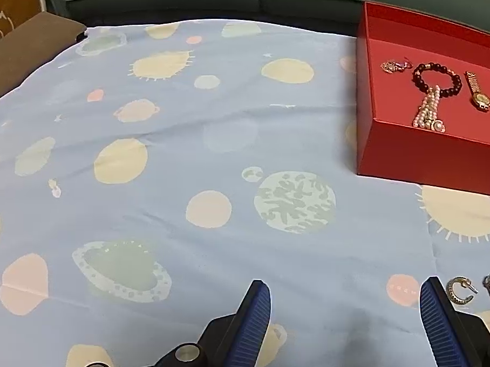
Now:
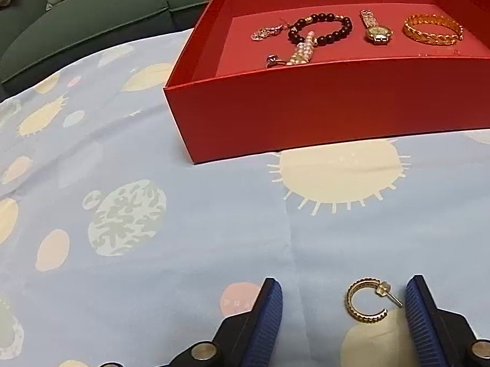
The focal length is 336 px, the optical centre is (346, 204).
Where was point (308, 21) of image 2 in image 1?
[427, 67]
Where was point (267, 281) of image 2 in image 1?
[432, 278]
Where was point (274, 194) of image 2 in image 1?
[421, 218]
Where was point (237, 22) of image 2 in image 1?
[364, 44]
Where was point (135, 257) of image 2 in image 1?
[311, 238]
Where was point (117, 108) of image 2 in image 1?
[262, 91]
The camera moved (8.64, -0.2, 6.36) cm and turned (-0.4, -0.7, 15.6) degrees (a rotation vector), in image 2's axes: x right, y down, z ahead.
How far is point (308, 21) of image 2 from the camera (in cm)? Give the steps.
Same point in image 1: (427, 67)
Lens distortion: too large to triangulate
Depth ≈ 28.0 cm
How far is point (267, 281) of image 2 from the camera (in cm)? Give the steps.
Same point in image 1: (432, 278)
Lens distortion: small
Without the rotation = (432, 278) rotated by (0.4, 0.7, -15.6) degrees = (453, 249)
Disparity in x = 453 − 267 = 186 px
Pixels from centre = 453 − 346 = 107 px
Depth = (focal length × move right − pixels from centre × move ahead) / disparity = (336 × 8.64 − 107 × 6.36) / 186 = (2903.04 − 680.52) / 186 = 2222.52 / 186 = 11.9 cm
